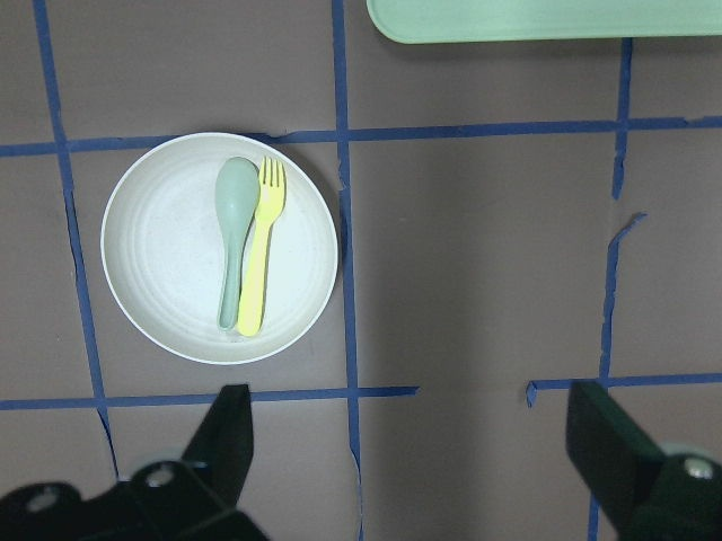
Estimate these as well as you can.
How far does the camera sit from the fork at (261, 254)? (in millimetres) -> 456 mm.
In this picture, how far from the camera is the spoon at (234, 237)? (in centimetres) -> 46.0 cm.
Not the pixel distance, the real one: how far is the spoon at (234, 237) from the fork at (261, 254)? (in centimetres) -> 2.9 cm.
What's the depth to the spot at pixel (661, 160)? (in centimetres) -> 45.7 cm.
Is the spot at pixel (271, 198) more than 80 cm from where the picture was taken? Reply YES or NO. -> NO.
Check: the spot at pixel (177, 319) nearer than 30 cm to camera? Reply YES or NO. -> NO.
